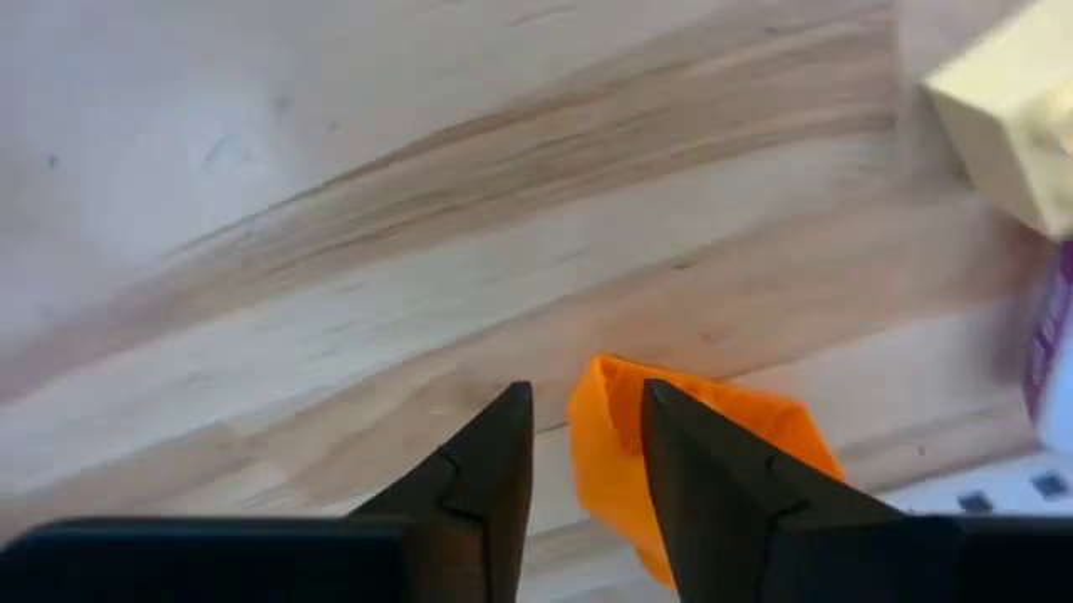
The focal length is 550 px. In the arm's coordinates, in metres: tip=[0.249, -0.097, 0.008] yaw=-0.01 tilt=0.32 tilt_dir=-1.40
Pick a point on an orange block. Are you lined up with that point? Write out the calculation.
Orange block: pixel (614, 476)
Where the gripper would land: (578, 328)
Offset right in the picture ≈ 0.006 m
Offset up in the picture ≈ -0.021 m
Picture right, in the arm's axes = (cos(yaw), sin(yaw)) = (cos(-0.01), sin(-0.01)) = (1.000, -0.010)
Picture up, in the arm's axes = (-sin(yaw), cos(yaw)) = (0.010, 1.000)
Move = offset right * picture right + offset up * picture up = 0.006 * (1.000, -0.010) + (-0.021) * (0.010, 1.000) = (0.006, -0.021) m
Goal = tip + move = (0.249, -0.097) + (0.006, -0.021) = (0.255, -0.118) m
Length of the move = sqrt(0.006^2 + (-0.021)^2) = 0.022 m
Lined up (within 0.02 m)? 0.022 >= 0.02, so no
